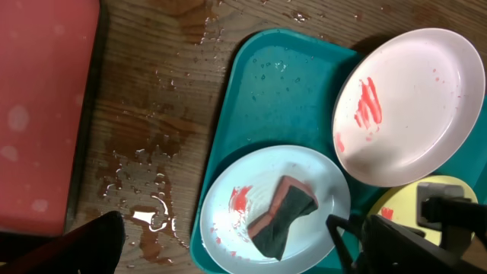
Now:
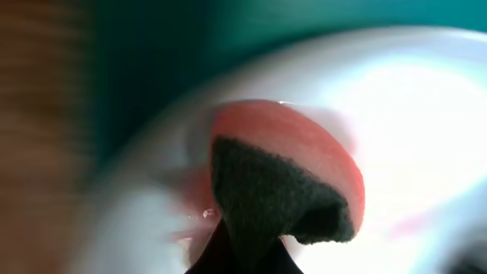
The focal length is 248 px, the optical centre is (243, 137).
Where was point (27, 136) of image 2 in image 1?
[180, 167]
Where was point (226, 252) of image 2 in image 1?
on the gripper
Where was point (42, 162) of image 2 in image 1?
[182, 176]
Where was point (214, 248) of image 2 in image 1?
on the gripper
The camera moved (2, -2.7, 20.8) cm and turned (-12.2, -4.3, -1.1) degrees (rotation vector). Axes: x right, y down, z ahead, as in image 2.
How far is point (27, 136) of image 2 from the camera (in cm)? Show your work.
Match in image 1: (180, 167)
Lens distortion: small
Without the rotation = (180, 167) rotated by (12.2, 4.3, 1.1) degrees = (200, 113)
Shift in x = 200 - 27 = 173 px
Pixels from centre = 200 - 243 = -43 px
Depth = (focal length · move right - pixels from centre · move ahead) / shift = (248 · 2 - (-43) · 20.8) / 173 = (496 - (-894.4)) / 173 = 1390.4 / 173 = 8.0 cm
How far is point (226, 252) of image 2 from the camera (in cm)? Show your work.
Match in image 1: it moves with the camera, so can't triangulate
Depth by eye ≈ 6.4 cm
